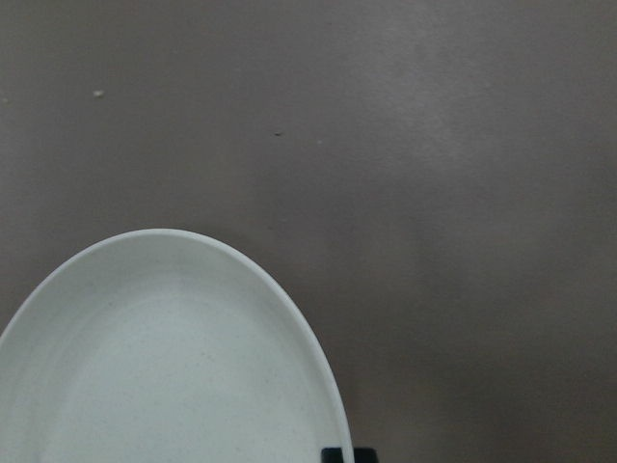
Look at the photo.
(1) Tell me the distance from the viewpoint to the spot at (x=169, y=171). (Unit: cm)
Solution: about 26.4 centimetres
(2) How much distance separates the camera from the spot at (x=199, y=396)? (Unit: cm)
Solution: about 20.8 centimetres
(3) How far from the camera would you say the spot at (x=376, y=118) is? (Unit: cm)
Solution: about 23.5 centimetres
